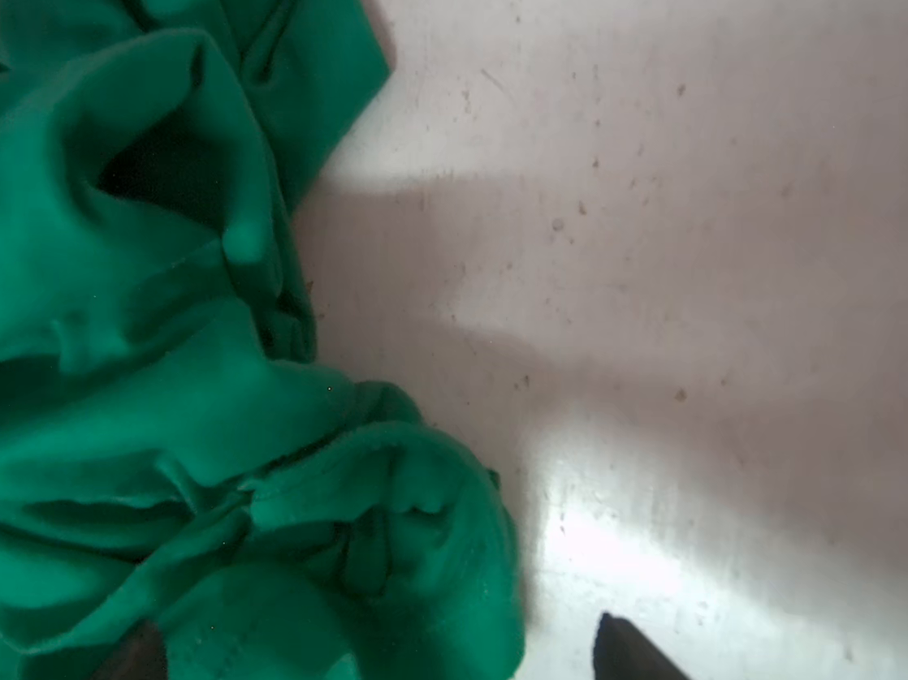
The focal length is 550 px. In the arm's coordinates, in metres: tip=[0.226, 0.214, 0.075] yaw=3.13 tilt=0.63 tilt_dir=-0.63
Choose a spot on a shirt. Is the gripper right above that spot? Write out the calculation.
Shirt: pixel (301, 662)
Going straight down, the gripper lands at: (474, 528)
Error right in the image ≈ -0.029 m
Error up in the image ≈ -0.023 m
Image right, in the arm's axes = (cos(yaw), sin(yaw)) = (cos(3.13), sin(3.13)) = (-1.000, 0.012)
Image up, in the arm's axes = (-sin(yaw), cos(yaw)) = (-0.012, -1.000)
Move = error right × image right + error up × image up = -0.029 × (-1.000, 0.012) + (-0.023) × (-0.012, -1.000) = (0.029, 0.023) m
Target = tip + move = (0.226, 0.214) + (0.029, 0.023) = (0.255, 0.237) m
Length of the move = √(0.029² + 0.023²) = 0.037 m
Lined up (within 0.02 m)? 0.037 ≥ 0.02, so no
